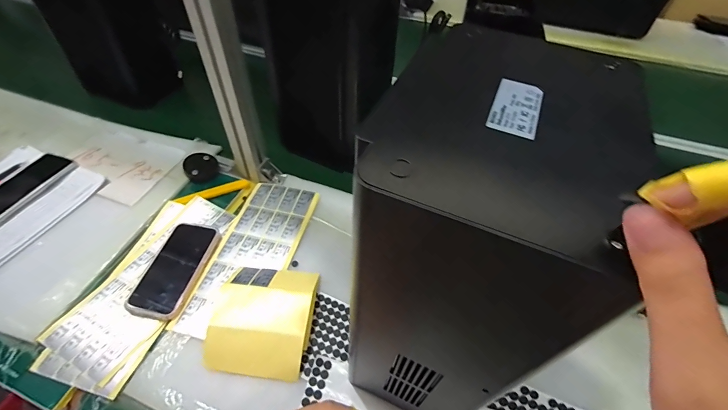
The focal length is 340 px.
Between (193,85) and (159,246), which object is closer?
(159,246)

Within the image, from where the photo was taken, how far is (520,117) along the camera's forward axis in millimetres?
190

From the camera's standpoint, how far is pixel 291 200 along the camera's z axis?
1.969 feet

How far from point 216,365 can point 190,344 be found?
5.3cm

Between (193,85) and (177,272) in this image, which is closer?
(177,272)

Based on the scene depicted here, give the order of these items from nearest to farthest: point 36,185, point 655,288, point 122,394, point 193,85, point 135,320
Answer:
1. point 655,288
2. point 122,394
3. point 135,320
4. point 36,185
5. point 193,85

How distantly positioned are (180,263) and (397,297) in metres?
0.325

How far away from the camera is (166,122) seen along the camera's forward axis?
84.4 centimetres

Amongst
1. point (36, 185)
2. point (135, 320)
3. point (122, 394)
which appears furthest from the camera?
point (36, 185)

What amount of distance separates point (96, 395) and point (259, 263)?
0.239 metres

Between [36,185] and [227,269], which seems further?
[36,185]

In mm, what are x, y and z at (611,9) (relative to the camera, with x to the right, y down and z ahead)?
(807, -635, 1123)

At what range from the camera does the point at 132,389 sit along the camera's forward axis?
0.412 m

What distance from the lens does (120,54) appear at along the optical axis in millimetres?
933

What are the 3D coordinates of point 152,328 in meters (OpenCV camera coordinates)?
(-0.281, 0.164, 0.459)

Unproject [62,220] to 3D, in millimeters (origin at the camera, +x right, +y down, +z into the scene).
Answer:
(-487, 25, 557)

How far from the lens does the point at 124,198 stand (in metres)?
0.586

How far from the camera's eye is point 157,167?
643 millimetres

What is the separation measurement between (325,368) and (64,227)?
1.571ft

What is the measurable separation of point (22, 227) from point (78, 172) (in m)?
0.126

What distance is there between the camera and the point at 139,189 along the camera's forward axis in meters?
0.607

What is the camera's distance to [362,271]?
0.433 meters

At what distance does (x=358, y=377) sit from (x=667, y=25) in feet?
5.292
